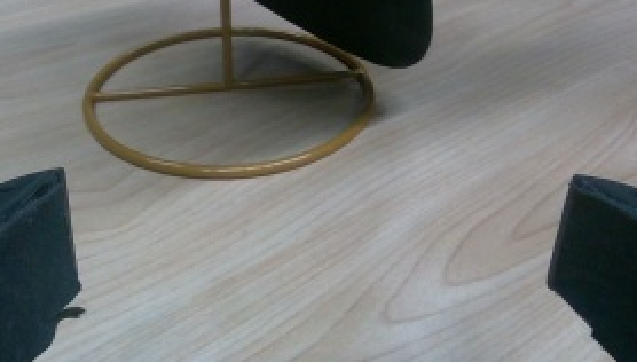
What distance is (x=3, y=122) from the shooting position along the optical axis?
24.5cm

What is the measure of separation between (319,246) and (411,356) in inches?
2.07

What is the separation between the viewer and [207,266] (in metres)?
0.180

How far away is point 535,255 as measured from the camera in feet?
0.637

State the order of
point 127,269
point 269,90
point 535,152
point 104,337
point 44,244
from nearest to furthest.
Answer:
point 44,244 → point 104,337 → point 127,269 → point 535,152 → point 269,90

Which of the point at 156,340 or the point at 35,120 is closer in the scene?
the point at 156,340

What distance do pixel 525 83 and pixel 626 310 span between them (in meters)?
0.249

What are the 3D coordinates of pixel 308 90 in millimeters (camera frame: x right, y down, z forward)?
(-7, -51, 281)

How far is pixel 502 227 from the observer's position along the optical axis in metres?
0.205

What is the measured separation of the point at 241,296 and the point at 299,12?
0.163 m

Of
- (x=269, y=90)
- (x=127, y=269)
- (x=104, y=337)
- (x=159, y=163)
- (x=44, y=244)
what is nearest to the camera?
(x=44, y=244)

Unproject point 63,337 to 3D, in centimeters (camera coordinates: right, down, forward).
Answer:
(-8.2, 5.1, 15.3)

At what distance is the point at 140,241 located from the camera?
0.612ft

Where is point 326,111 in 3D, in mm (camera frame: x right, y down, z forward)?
(3, -37, 265)

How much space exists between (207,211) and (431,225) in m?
0.090

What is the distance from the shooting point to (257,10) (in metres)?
0.377

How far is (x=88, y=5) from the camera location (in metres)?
0.375

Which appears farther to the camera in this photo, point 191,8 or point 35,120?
point 191,8

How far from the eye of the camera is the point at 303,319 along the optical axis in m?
0.165

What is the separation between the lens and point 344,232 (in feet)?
0.646

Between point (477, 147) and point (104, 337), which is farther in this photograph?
point (477, 147)

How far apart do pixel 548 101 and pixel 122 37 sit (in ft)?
0.884

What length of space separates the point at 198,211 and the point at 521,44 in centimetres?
25.3
